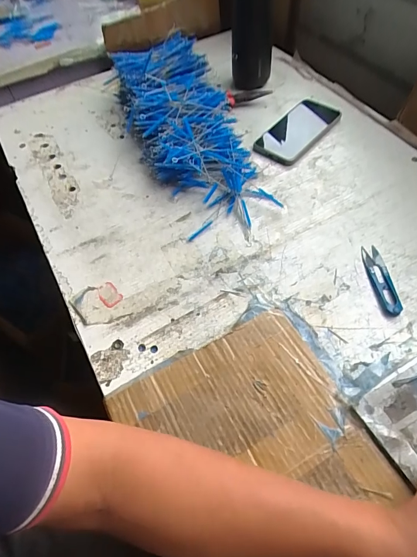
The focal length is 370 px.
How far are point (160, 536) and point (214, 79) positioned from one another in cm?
64.6

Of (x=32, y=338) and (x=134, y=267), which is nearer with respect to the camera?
(x=134, y=267)

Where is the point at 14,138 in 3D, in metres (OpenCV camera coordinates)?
(-0.357, -0.257, 0.672)

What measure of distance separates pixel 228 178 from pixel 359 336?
297 millimetres

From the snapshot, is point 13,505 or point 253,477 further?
point 253,477

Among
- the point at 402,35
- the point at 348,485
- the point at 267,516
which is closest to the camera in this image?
the point at 267,516

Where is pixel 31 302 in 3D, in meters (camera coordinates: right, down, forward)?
(-0.532, 0.071, 1.100)

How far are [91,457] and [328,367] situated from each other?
0.823ft

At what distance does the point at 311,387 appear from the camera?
0.381 metres

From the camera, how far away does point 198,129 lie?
0.552 metres

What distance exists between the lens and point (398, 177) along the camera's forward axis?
0.562 m

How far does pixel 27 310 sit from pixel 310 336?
0.928m

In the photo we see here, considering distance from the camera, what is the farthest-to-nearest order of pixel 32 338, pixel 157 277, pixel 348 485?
pixel 32 338, pixel 157 277, pixel 348 485

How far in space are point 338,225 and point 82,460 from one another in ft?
1.369

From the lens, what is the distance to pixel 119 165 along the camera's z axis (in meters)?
0.606

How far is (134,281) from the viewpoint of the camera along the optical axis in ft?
1.557

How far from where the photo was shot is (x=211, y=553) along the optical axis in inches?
10.92

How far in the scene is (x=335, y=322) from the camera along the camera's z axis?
427 millimetres

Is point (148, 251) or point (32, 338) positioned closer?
point (148, 251)

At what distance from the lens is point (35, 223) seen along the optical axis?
21.46 inches

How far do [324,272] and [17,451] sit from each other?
1.232 ft

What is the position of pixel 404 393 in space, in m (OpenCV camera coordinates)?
(0.197, 0.115, 0.366)

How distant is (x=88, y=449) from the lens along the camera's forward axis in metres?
0.283
